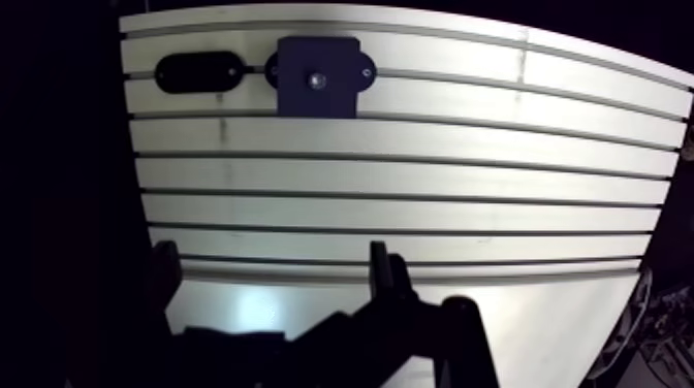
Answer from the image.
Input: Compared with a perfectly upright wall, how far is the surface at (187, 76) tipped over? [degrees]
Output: 83 deg
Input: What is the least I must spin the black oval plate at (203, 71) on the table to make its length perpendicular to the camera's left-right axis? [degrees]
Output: 81 deg
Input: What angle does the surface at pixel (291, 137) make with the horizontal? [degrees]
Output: 0 deg
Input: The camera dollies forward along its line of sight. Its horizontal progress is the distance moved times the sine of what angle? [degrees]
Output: 25 deg
